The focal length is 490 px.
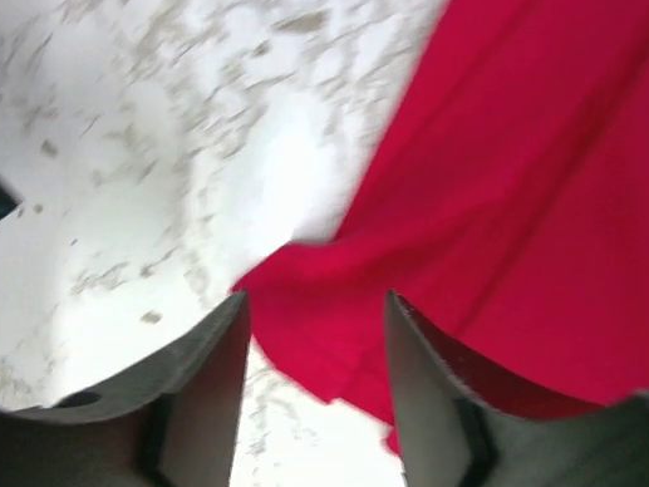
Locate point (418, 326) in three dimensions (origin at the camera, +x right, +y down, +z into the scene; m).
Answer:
(0.022, 0.019, 0.114)

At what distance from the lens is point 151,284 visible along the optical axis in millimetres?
260

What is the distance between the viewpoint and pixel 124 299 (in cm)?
26.4

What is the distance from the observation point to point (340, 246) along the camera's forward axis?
21.9 cm

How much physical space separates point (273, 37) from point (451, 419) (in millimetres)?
197

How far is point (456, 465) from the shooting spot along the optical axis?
0.235 ft

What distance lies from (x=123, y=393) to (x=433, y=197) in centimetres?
16.3

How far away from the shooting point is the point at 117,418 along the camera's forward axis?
5.9cm

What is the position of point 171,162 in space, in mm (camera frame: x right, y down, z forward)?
(-77, -41, 244)

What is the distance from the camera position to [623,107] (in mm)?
194

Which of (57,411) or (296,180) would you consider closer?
(57,411)

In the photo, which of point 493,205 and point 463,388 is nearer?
point 463,388

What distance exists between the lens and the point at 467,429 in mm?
66

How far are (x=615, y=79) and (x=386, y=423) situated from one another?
184mm

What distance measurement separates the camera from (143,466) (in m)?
0.062

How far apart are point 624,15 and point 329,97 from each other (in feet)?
0.397

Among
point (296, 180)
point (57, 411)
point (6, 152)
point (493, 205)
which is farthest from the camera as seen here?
point (6, 152)

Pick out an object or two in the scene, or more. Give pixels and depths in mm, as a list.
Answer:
- red cloth [525, 173]: 207 mm
